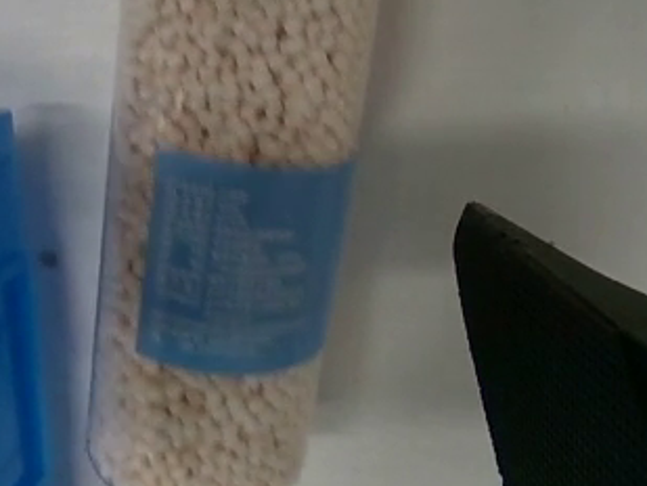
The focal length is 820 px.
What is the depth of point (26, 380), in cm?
22.7
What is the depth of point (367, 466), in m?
0.246
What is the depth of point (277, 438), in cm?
18.9
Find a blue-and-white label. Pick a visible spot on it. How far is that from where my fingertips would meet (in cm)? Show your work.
Where the fingertips would meet: at (208, 217), depth ≈ 14.9 cm
Blue-and-white label: at (246, 237), depth ≈ 17.3 cm
Forward = object depth - fingertip depth = 17.3 - 14.9 = 2.4 cm
Right of the fingertips ≈ 0.7 cm
Down from the fingertips ≈ 0.7 cm
Distance = √(forward² + right² + down²) = √(2.4² + 0.7² + 0.7²) = 2.6 cm
